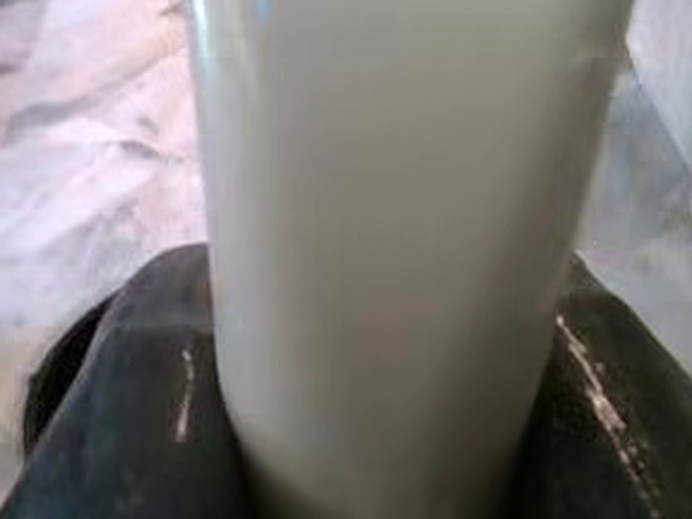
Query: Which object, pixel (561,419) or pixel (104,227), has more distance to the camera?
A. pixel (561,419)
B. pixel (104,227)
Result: B
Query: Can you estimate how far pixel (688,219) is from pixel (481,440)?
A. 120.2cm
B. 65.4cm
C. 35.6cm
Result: A
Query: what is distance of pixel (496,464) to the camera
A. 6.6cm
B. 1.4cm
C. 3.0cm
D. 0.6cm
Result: A
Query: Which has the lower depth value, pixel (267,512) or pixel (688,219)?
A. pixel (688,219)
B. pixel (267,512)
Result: B
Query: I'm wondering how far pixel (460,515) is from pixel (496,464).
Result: 0.4cm.
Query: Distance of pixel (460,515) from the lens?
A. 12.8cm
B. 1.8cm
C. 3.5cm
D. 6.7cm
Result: D
